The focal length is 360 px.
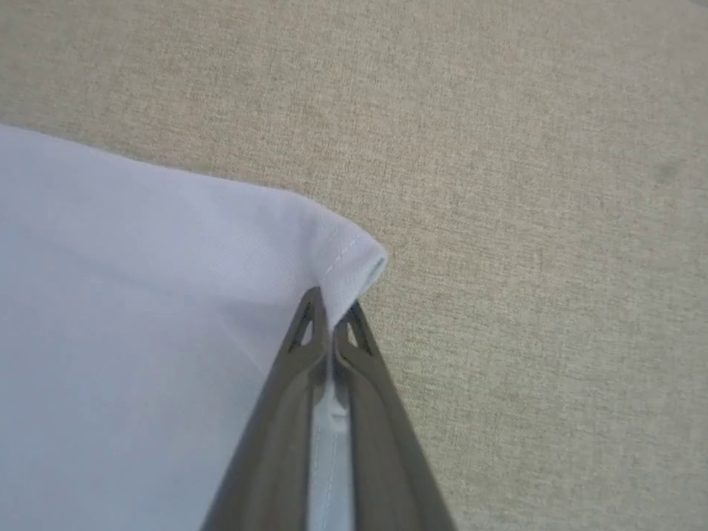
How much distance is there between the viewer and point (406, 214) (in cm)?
14.9

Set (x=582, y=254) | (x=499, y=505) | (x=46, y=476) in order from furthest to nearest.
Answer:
(x=582, y=254) → (x=499, y=505) → (x=46, y=476)

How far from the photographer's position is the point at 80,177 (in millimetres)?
120

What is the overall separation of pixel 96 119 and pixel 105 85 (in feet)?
0.053

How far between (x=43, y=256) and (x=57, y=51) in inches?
3.69

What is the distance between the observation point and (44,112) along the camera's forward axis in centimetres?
13.2

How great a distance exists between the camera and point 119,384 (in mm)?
113

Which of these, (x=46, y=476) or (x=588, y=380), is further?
(x=588, y=380)

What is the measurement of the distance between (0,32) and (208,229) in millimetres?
139

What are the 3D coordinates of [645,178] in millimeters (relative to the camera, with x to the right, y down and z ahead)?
(131, -40, 175)

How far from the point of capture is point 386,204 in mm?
148

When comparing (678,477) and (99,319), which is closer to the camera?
(99,319)

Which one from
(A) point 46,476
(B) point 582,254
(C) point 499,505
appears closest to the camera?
(A) point 46,476

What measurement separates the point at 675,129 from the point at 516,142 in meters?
0.087

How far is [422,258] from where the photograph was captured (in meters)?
0.147

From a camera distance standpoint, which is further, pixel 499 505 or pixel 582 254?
pixel 582 254

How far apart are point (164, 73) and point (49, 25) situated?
0.059m

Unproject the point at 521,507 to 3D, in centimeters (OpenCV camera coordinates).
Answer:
(6.2, 9.0, 14.1)

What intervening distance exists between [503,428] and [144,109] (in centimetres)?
18.9

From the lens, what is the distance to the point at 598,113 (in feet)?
0.580

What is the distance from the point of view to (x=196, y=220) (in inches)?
4.81

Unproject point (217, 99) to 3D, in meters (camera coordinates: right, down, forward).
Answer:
(-0.057, -0.069, 0.145)

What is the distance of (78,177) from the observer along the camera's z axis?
0.392 ft
